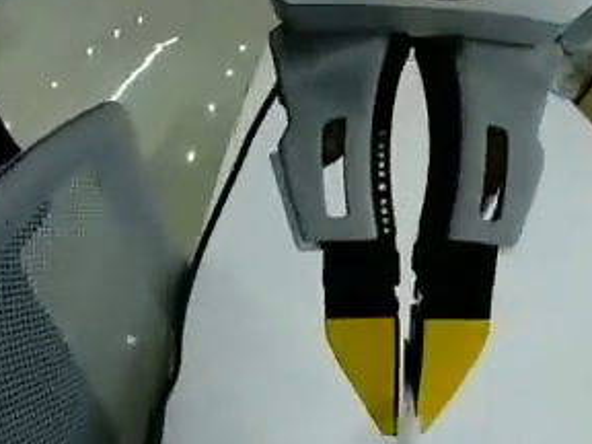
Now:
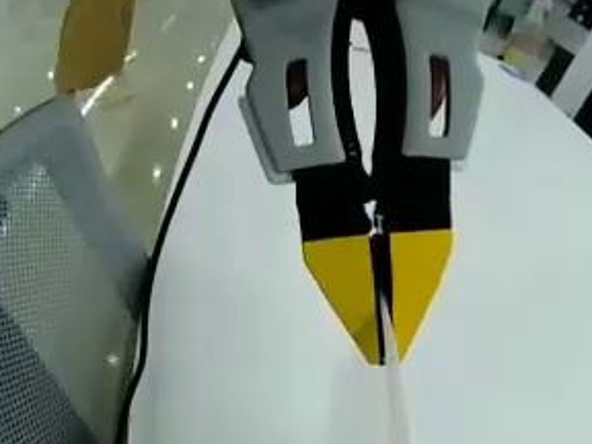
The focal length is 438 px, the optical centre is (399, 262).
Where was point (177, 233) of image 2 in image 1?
[219, 242]
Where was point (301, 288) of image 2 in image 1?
hidden
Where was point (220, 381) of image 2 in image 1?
[251, 391]
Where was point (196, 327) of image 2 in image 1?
[230, 336]
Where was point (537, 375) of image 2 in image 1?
[556, 405]
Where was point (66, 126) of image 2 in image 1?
[113, 128]
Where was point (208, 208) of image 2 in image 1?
[248, 215]
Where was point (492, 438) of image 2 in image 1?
out of view
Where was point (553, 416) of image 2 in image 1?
out of view
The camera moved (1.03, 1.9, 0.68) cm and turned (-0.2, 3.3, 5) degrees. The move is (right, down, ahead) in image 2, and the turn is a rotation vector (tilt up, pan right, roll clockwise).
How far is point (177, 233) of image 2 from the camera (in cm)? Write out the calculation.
Same point in image 1: (219, 242)
Lens distortion: too large to triangulate
Depth ≈ 35.4 cm
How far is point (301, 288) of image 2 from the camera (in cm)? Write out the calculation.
Same point in image 1: hidden, so can't triangulate
Depth ≈ 37.0 cm
